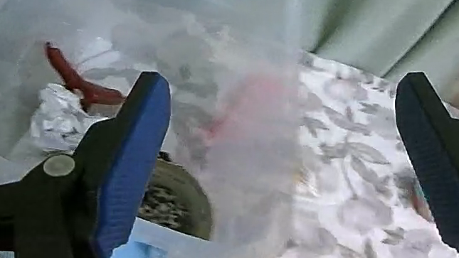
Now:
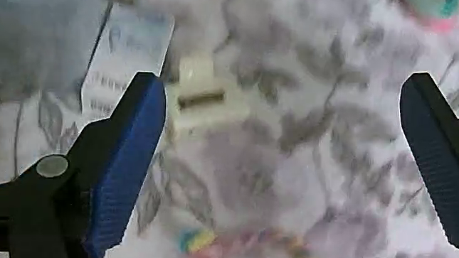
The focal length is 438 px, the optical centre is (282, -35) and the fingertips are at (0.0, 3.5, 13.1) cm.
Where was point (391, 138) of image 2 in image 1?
out of view
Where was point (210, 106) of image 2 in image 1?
out of view
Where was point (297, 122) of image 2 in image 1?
out of view
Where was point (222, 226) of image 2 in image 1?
out of view
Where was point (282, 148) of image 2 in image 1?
out of view
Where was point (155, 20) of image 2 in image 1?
[236, 238]
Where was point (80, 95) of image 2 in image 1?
out of view
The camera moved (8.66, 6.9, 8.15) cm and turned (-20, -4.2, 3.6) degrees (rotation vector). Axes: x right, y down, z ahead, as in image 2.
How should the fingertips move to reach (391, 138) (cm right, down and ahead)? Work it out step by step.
Same point in image 1: out of view, so can't triangulate
Depth by eye ~ 31.8 cm
Right of the camera ~ 8.6 cm
Down from the camera ~ 13.6 cm
Offset = (right, down, depth) - fingertips = (8.6, 13.6, 31.8) - (0.0, 3.5, 13.1) = (8.6, 10.1, 18.7) cm
Between the fingers? no
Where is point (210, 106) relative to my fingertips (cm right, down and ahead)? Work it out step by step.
Same point in image 1: out of view, so can't triangulate
Depth by eye ~ 26.6 cm
Right of the camera ~ -4.6 cm
Down from the camera ~ 9.0 cm
Offset = (right, down, depth) - fingertips = (-4.6, 9.0, 26.6) - (0.0, 3.5, 13.1) = (-4.6, 5.5, 13.5) cm
Between the fingers? no
